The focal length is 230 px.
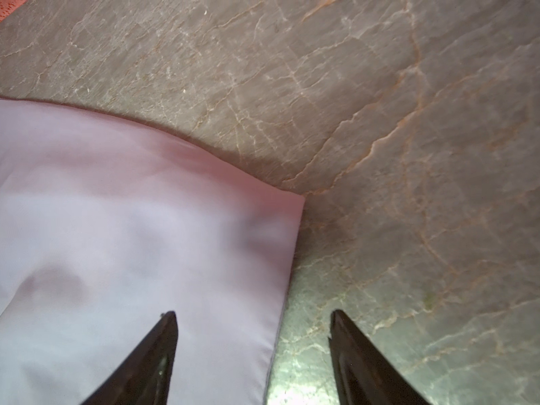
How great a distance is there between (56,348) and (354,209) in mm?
226

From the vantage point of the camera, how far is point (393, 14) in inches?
5.66

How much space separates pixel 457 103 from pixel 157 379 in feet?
0.610

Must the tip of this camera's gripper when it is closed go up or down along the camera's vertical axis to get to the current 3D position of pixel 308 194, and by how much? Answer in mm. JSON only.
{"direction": "up", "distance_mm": 54}

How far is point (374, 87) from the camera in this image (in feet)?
0.468

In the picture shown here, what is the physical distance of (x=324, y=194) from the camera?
14.3 cm

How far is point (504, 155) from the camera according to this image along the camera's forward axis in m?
0.125

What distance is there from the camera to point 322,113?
148mm

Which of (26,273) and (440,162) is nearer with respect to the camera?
(440,162)

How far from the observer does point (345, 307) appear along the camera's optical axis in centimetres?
13.5

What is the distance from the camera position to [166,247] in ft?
0.509

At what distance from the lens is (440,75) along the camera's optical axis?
135 mm

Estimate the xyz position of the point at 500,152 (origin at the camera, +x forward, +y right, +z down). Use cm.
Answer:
(12.5, 11.7, -2.4)

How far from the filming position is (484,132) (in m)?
0.128

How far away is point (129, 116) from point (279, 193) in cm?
14.8

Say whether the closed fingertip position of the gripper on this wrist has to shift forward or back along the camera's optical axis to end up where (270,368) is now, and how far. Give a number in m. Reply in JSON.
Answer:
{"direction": "forward", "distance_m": 0.045}

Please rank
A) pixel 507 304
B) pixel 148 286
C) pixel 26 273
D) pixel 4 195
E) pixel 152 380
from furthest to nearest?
1. pixel 4 195
2. pixel 26 273
3. pixel 148 286
4. pixel 507 304
5. pixel 152 380

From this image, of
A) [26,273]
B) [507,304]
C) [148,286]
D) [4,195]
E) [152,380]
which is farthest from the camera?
[4,195]

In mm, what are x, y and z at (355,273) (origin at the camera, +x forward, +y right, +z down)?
(135, 48, 38)

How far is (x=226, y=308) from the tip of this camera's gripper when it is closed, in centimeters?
6.0

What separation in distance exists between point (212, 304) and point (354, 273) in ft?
0.303

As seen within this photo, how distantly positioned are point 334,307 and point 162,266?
114mm

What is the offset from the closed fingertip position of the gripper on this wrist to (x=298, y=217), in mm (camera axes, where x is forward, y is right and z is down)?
(50, 25, -40)

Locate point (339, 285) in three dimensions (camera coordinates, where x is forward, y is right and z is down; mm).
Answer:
(136, 40, 45)

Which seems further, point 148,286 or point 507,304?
point 148,286

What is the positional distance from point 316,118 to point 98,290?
0.187 m
